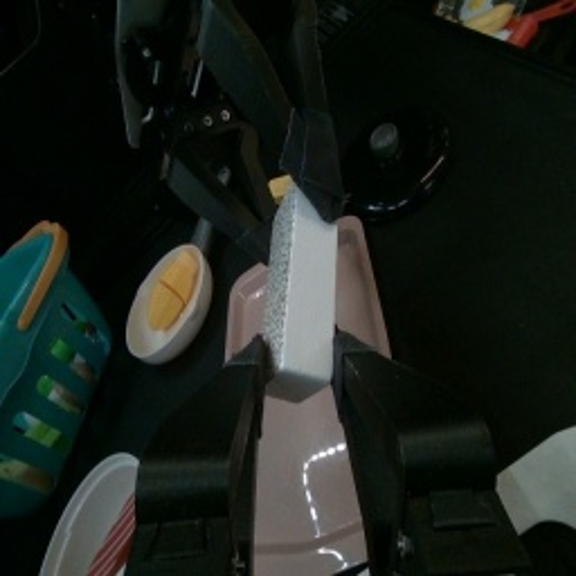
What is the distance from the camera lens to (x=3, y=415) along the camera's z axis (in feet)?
1.254

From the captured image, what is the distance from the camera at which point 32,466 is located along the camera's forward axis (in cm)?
40.6

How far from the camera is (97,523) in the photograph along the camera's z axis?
1.042 feet

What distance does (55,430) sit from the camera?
42.8 cm

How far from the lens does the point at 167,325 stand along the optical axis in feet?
1.496

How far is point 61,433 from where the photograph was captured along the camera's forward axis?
0.435 m

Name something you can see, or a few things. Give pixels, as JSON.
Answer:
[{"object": "rice", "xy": [300, 282]}, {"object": "pink plate", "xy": [282, 484]}]

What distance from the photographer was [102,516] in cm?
31.9

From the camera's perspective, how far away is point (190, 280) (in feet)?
1.512
